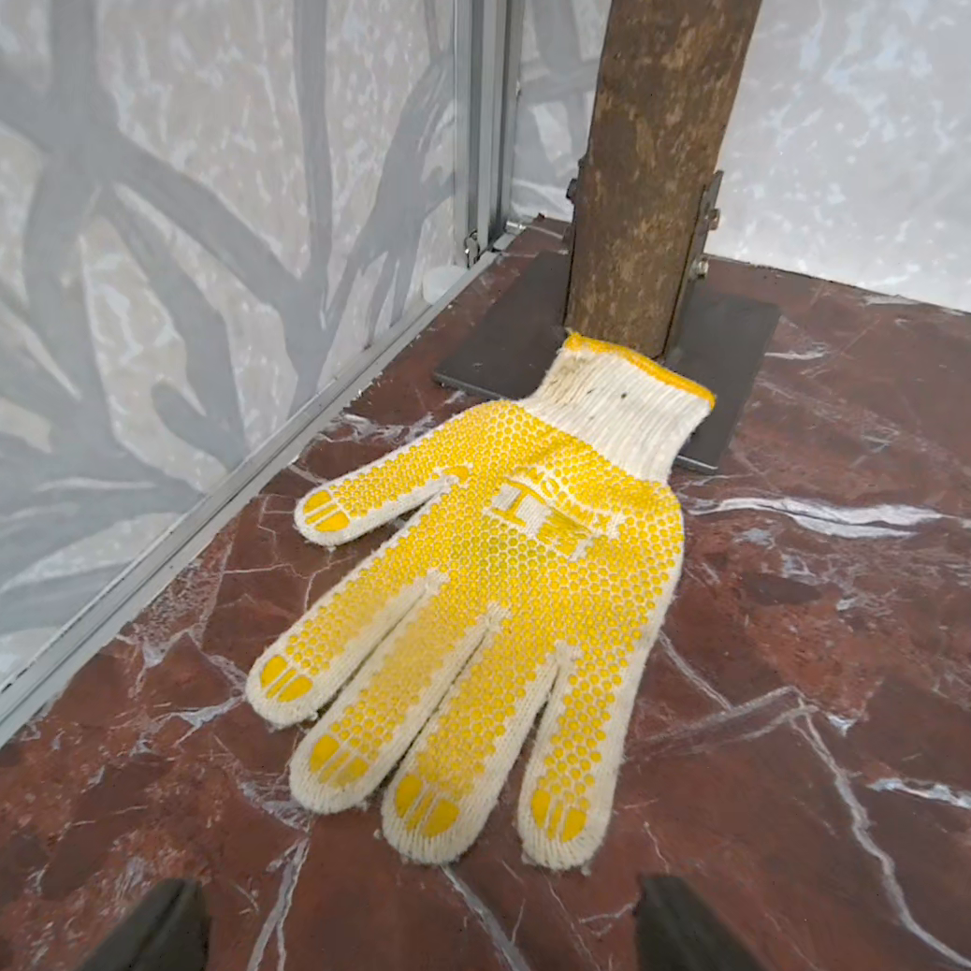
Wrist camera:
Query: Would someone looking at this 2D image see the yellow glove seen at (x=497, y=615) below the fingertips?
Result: no
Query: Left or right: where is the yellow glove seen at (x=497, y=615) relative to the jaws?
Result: right
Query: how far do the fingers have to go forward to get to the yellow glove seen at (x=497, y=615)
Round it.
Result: 13 centimetres
